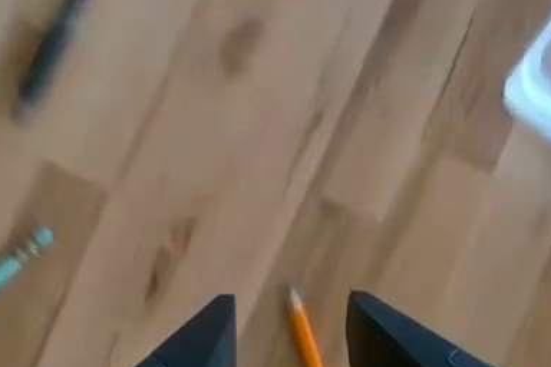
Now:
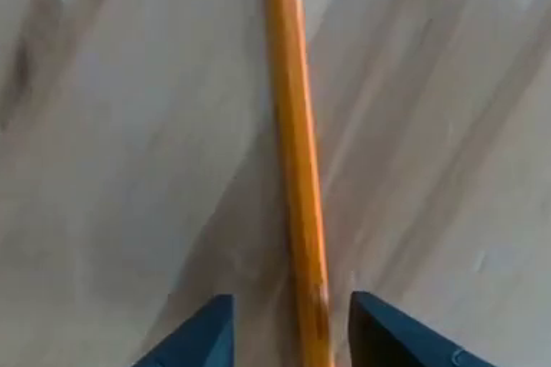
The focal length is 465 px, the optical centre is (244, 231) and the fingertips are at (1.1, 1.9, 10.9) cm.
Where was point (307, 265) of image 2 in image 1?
[308, 337]
